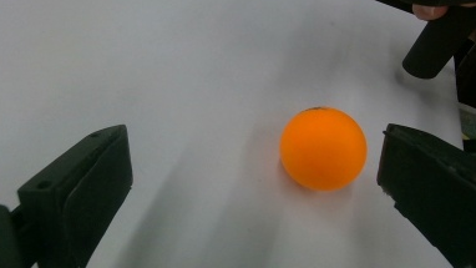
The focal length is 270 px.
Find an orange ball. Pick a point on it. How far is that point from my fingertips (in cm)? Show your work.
Where the fingertips would meet: pixel (250, 136), depth: about 11.4 cm
Orange ball: pixel (323, 141), depth: about 11.7 cm
Forward = object depth - fingertip depth = 11.7 - 11.4 = 0.3 cm
Right of the fingertips: about 3.2 cm
Down from the fingertips: about 0.2 cm
Distance = sqrt(forward^2 + right^2 + down^2) = sqrt(0.3^2 + 3.2^2 + 0.2^2) = 3.2 cm
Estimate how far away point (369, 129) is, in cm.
17.4
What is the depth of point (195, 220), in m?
0.122
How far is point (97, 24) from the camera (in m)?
0.200
